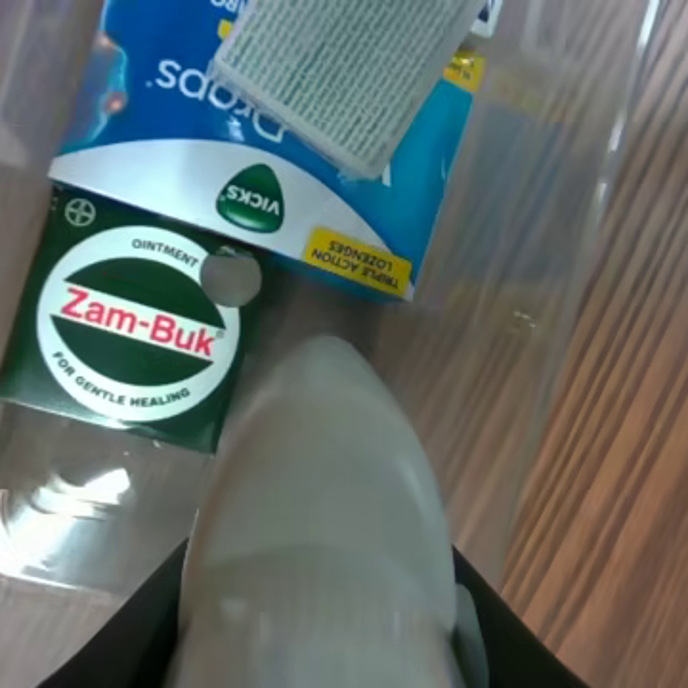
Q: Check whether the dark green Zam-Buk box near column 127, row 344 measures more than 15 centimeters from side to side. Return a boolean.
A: false
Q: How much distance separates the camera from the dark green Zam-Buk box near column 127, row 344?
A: That's 17.6 centimeters.
